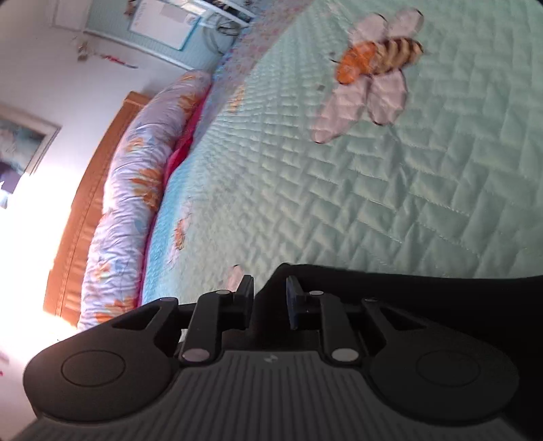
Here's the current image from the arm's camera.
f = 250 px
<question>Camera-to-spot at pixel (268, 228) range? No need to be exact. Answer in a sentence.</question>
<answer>The z-distance from the camera to the spot at pixel (268, 228) is 25 centimeters.</answer>
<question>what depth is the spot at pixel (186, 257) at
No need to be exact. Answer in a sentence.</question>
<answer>The scene depth at the spot at pixel (186, 257) is 51 centimeters.</answer>
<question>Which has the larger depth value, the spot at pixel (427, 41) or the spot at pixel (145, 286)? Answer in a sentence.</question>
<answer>Looking at the spot at pixel (427, 41) and the spot at pixel (145, 286), the one further back is the spot at pixel (145, 286).</answer>
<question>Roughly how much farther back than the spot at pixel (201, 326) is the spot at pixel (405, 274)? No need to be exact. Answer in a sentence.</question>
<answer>The front-to-back separation from the spot at pixel (201, 326) back to the spot at pixel (405, 274) is 4 centimeters.</answer>
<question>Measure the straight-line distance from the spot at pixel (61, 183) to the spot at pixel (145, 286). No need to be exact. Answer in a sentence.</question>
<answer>The segment joining the spot at pixel (61, 183) and the spot at pixel (145, 286) has a length of 109 centimeters.</answer>
